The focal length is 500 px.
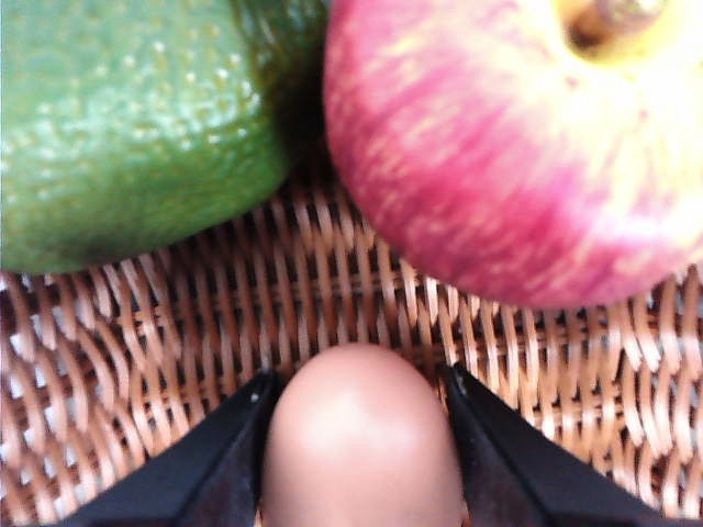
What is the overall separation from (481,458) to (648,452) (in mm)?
58

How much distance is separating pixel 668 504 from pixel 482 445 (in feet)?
0.208

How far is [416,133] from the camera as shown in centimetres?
5.5

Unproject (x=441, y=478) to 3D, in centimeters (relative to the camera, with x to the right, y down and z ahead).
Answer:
(1.5, 4.2, 9.7)

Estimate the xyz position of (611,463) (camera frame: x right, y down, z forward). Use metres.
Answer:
(0.065, 0.053, 0.133)

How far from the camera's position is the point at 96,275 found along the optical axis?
126 mm

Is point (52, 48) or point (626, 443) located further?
point (626, 443)

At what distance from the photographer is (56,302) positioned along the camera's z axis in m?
0.120

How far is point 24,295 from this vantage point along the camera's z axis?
112 millimetres

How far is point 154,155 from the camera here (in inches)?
3.00

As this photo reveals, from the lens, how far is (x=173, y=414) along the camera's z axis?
136 mm

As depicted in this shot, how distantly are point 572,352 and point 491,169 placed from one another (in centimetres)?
9.0

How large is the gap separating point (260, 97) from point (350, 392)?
2.22 inches

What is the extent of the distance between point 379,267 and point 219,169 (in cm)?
5.4

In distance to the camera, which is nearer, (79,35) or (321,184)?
(79,35)

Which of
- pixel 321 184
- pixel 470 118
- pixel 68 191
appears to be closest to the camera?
pixel 470 118

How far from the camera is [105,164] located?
0.245ft

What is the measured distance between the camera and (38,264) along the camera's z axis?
8.8 cm

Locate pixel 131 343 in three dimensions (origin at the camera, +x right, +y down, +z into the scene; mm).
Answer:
(-61, 21, 131)

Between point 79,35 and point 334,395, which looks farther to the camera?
point 334,395

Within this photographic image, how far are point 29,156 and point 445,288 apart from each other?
0.293ft

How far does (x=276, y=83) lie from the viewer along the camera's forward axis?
0.081 m

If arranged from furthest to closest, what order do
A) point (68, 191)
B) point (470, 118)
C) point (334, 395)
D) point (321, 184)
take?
point (321, 184) → point (334, 395) → point (68, 191) → point (470, 118)
